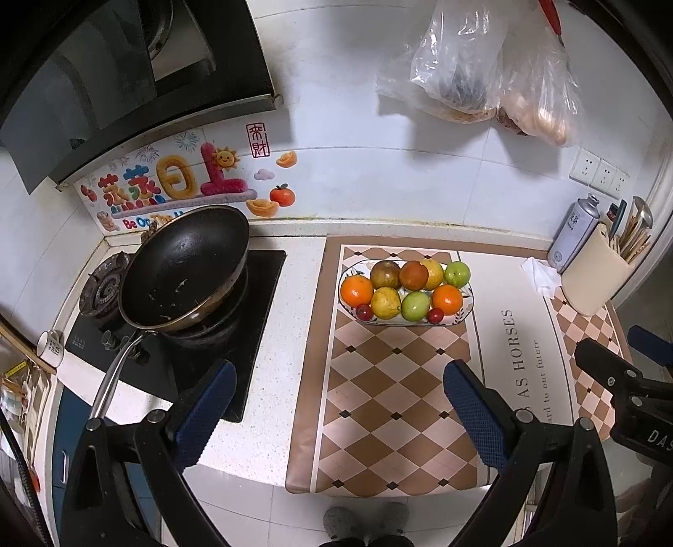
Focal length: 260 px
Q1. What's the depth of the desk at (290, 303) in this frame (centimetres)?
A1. 52.0 cm or so.

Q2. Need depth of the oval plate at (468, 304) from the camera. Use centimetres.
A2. 46.7 cm or so.

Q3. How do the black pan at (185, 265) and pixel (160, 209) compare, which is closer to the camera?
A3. The black pan at (185, 265) is the nearer one.

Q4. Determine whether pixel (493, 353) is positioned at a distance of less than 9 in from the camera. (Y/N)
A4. N

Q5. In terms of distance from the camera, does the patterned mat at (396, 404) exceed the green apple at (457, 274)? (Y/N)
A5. N

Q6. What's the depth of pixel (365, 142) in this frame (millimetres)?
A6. That's 449 mm.

